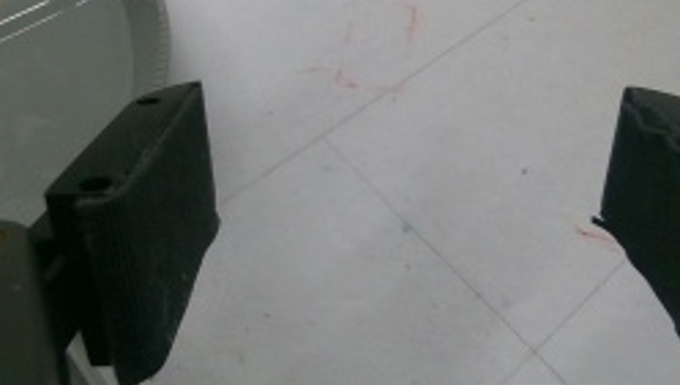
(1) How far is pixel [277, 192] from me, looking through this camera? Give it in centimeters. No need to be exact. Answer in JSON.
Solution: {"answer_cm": 19}
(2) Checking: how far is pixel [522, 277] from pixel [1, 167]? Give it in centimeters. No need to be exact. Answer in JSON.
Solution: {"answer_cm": 16}
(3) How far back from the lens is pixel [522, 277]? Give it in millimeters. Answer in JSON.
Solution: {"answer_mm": 170}
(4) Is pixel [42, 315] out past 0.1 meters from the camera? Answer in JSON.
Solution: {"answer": false}
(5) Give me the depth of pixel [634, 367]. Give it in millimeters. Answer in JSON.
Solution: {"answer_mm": 157}
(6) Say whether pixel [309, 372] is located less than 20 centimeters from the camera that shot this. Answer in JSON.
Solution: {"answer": true}
